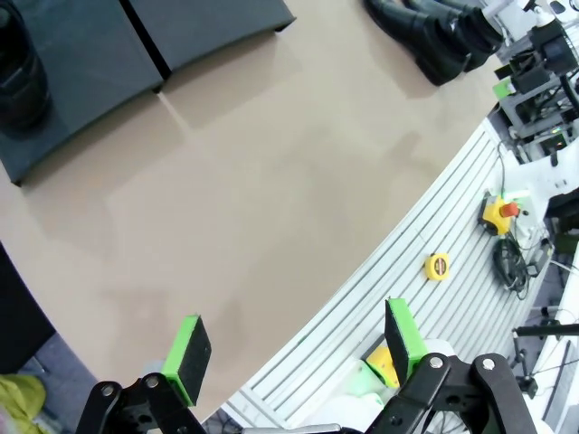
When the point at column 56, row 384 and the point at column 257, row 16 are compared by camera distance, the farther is the point at column 56, row 384.
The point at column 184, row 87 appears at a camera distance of 414 mm.
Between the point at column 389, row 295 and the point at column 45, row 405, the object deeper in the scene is the point at column 45, row 405.
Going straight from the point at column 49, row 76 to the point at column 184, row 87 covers 190 mm.
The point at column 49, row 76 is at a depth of 273 mm.
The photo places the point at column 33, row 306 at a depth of 635 mm.
